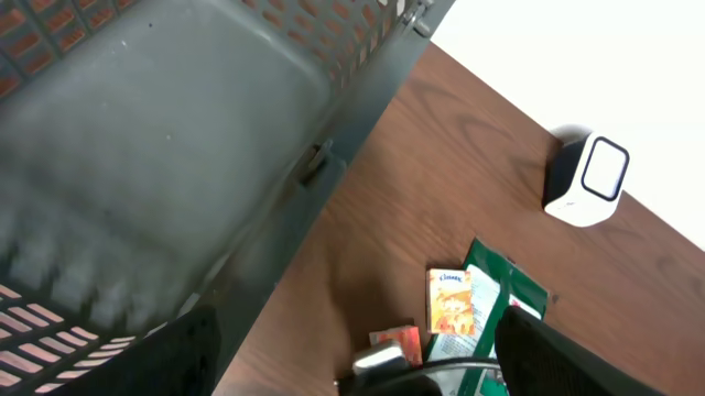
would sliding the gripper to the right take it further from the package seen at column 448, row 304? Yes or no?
No
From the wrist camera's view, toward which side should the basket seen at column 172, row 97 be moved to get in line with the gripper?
right
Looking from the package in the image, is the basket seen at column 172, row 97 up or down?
up
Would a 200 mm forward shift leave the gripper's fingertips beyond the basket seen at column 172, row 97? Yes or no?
No
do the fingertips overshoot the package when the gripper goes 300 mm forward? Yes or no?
Yes
